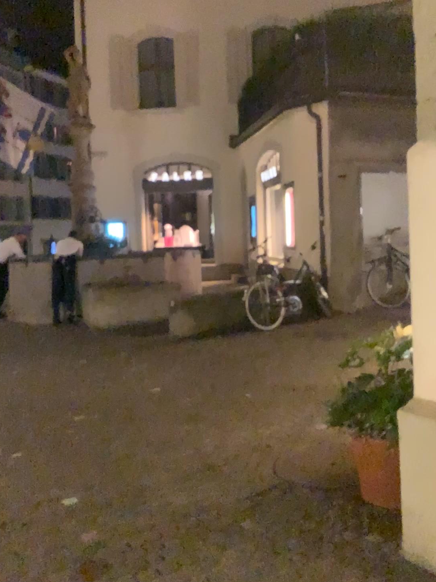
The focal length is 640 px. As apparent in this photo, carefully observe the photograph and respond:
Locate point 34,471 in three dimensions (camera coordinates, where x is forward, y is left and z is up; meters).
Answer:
(4.44, 1.22, -1.20)

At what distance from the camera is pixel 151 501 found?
3.84 meters

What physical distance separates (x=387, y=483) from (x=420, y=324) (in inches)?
35.6

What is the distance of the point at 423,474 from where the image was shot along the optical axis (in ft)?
9.28

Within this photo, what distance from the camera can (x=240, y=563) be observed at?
310cm

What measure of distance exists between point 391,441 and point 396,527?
1.33 feet

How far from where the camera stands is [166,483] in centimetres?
407

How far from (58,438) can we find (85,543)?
1.71m

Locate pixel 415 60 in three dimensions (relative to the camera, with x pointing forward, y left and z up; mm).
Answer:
(2900, -916, 1070)

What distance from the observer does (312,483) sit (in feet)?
12.7

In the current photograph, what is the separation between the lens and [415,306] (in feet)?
9.93

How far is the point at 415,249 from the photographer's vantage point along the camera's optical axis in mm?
2981

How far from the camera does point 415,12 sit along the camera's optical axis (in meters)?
2.88

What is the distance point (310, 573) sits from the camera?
9.74 ft

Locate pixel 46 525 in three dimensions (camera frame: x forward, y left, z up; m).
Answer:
(3.66, 0.94, -1.27)
